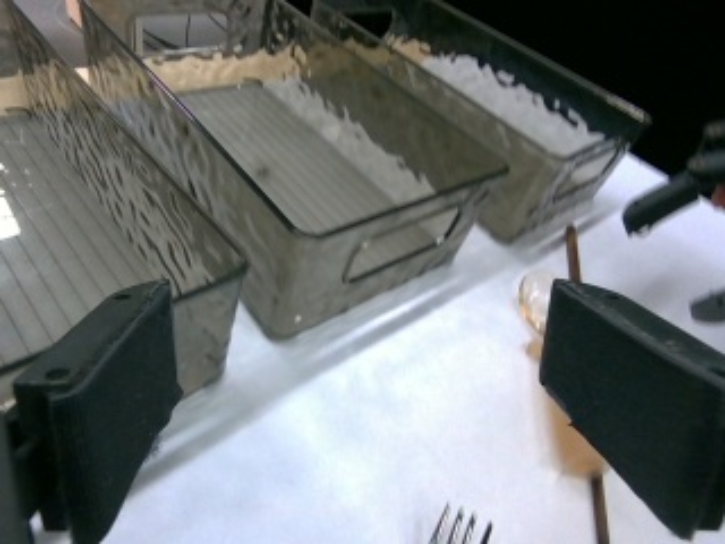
**Question:** Which has the larger depth value, the spot at pixel x=311, y=372 or the spot at pixel x=420, y=266?
**Answer:** the spot at pixel x=420, y=266

**Question:** What is the distance between the spot at pixel x=141, y=166 and the spot at pixel x=229, y=89, measured point to point? Give it in m.
**Answer:** 0.228m

**Question:** Estimate depth: the spot at pixel x=615, y=250. Give it in m.
**Answer:** 0.406m

